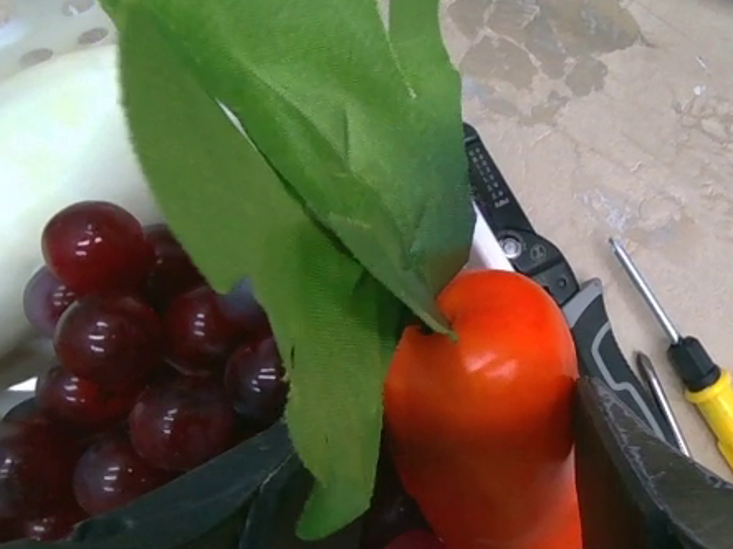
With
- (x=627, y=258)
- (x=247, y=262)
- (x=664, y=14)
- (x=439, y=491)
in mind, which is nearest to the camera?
(x=247, y=262)

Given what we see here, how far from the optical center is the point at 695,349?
0.823ft

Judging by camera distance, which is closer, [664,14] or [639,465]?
[639,465]

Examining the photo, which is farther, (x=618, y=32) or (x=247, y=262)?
(x=618, y=32)

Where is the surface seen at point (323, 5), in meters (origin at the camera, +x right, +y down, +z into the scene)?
(-0.006, -0.039, 0.105)

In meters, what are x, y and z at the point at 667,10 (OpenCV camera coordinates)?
(0.127, -0.113, 0.284)

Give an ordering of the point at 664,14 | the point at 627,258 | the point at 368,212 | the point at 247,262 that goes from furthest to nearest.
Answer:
the point at 664,14 → the point at 627,258 → the point at 368,212 → the point at 247,262

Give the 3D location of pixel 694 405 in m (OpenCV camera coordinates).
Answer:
(0.128, 0.052, 0.262)

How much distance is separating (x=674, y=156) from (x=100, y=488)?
232 millimetres

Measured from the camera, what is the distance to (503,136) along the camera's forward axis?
0.27m

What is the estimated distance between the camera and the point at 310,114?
10.4cm

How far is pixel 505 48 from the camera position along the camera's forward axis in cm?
27.0

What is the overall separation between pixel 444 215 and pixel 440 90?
21 mm

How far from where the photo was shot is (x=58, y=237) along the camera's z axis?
167 millimetres

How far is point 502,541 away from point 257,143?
9.7 centimetres

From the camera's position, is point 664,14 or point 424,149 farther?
point 664,14

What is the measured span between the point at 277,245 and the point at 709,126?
0.25 meters

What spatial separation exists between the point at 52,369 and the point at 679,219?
0.22 meters

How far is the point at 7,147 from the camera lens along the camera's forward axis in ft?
0.61

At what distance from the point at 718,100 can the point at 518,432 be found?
223mm

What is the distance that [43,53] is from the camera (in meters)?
0.20

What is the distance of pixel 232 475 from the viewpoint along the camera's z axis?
9.5 centimetres

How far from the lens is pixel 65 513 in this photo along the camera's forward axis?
0.562 feet
